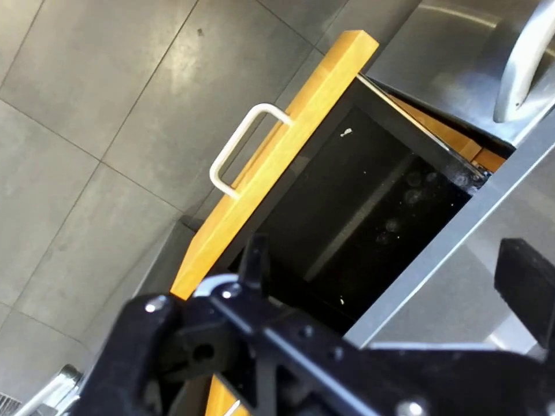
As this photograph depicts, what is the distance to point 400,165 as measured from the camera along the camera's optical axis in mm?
450

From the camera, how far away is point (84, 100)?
3.836 ft

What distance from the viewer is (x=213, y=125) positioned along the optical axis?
3.889 ft

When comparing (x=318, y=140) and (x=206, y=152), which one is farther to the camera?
(x=206, y=152)

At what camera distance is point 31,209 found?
1.27m

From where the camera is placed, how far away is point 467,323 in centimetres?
38.1

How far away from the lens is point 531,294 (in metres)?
0.13

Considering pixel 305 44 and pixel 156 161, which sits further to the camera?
pixel 156 161

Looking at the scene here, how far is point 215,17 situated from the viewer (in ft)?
3.56

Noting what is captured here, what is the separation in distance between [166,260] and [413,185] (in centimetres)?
75.2

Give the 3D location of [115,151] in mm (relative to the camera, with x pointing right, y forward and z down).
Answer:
(-449, 1222, -159)

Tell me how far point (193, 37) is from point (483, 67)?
80.5 centimetres

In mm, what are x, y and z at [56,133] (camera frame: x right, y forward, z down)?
(-598, 1200, -202)

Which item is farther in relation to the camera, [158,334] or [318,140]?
[318,140]

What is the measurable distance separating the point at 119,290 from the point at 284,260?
3.016 ft

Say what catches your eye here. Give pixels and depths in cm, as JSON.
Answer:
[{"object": "drawer", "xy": [336, 185], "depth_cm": 45.1}]

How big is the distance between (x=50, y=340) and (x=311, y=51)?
1212 mm

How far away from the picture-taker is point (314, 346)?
0.09 meters
